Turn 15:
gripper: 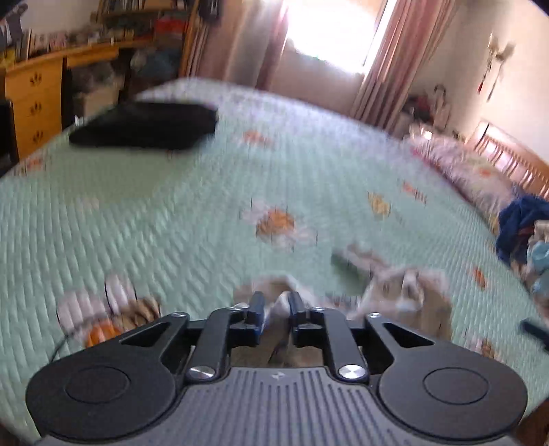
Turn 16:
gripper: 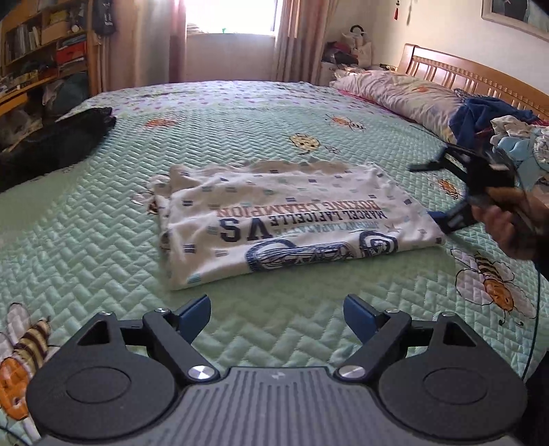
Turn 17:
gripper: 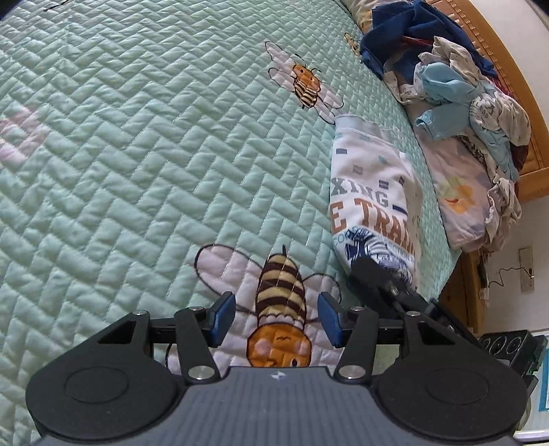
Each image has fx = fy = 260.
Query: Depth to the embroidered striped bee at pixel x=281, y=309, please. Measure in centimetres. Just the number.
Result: 20.3
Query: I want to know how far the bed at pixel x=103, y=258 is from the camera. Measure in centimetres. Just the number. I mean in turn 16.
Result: 23.5
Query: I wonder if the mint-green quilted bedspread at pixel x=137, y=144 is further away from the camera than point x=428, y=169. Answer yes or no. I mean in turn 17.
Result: no
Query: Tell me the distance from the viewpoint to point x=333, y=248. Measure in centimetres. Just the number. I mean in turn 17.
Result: 25.6
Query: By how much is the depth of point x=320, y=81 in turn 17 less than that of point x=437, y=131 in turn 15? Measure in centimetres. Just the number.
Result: 163.4
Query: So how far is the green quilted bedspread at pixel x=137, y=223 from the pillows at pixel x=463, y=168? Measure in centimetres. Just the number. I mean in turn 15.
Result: 151.4
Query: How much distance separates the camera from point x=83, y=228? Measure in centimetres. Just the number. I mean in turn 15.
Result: 30.1
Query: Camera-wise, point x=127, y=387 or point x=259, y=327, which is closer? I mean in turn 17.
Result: point x=127, y=387
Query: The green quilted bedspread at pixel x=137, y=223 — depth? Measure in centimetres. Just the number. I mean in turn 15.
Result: 34.7
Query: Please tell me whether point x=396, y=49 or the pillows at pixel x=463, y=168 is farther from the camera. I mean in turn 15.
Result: point x=396, y=49
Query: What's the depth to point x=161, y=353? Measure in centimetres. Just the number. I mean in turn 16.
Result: 6.9
